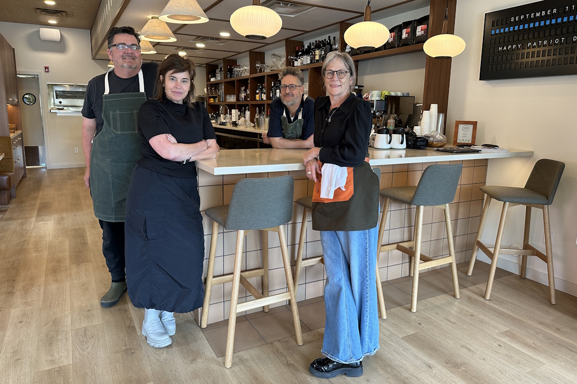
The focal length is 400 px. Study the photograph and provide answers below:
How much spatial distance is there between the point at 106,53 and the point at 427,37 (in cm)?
614

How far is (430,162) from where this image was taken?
3.21m

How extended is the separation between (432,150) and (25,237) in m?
3.82

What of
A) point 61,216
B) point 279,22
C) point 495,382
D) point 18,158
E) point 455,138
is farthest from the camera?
point 18,158

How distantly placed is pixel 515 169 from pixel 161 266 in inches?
110

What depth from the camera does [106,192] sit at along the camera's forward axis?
243 cm

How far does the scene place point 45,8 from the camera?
660 centimetres

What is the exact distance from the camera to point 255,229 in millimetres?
2002

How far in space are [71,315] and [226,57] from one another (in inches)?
264

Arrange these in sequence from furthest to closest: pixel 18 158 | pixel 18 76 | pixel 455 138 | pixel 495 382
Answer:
pixel 18 76
pixel 18 158
pixel 455 138
pixel 495 382

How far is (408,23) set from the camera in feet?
12.4

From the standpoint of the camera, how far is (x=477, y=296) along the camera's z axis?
112 inches

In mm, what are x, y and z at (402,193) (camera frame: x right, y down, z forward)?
(762, 7, 2684)

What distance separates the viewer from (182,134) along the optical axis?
2.00 meters

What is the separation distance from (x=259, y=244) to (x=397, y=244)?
105 centimetres

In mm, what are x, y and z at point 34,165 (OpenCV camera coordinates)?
(-5371, -555, 8477)

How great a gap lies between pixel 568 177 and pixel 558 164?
0.25 m

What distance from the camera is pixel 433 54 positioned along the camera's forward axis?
3000 mm

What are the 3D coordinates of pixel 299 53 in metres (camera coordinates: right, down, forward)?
(0.16, -2.08, 6.02)

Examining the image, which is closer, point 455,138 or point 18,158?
point 455,138

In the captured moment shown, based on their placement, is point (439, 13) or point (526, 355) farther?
point (439, 13)

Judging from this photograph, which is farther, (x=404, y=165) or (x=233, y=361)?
(x=404, y=165)

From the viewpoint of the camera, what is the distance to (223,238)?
242 centimetres
